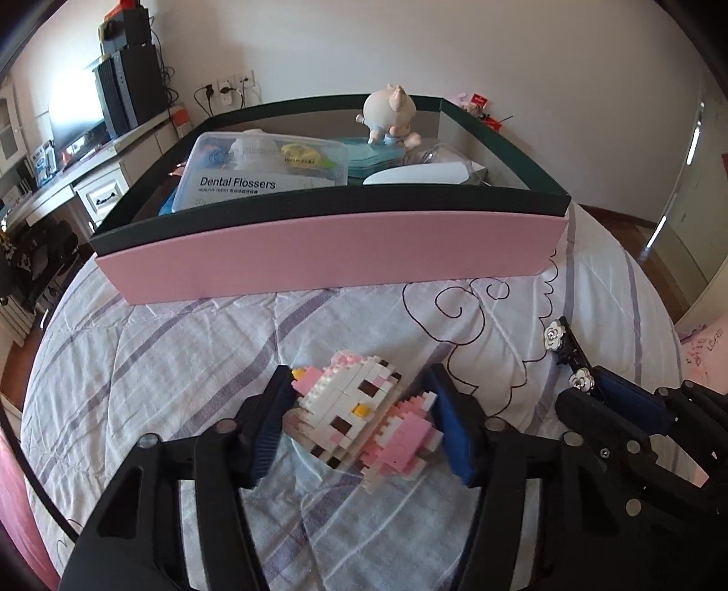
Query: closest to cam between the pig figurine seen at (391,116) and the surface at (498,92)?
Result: the pig figurine seen at (391,116)
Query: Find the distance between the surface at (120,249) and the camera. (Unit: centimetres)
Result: 11.2 centimetres
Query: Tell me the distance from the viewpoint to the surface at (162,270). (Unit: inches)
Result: 5.0 inches
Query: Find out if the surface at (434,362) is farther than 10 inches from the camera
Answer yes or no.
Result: no
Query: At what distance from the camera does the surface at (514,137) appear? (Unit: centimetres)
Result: 114.6 centimetres
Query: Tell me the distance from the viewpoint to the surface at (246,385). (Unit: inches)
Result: 4.5 inches
